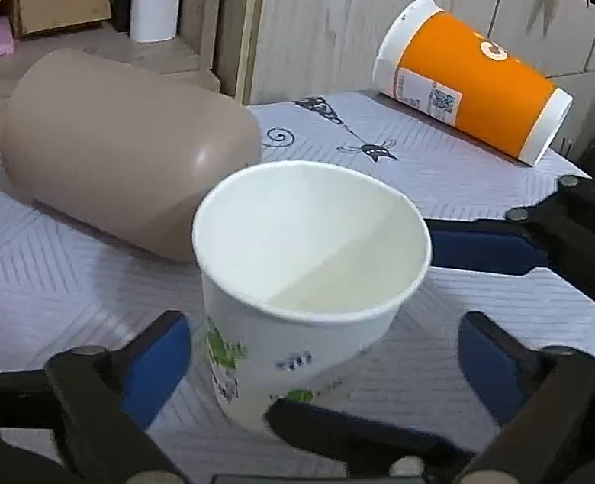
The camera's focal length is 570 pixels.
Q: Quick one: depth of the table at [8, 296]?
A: ~22.1 centimetres
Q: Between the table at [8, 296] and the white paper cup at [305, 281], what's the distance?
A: ~12.9 centimetres
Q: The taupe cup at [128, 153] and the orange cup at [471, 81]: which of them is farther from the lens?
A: the orange cup
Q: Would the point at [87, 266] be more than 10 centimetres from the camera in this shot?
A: yep
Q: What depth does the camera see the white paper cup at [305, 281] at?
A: ~19.8 centimetres
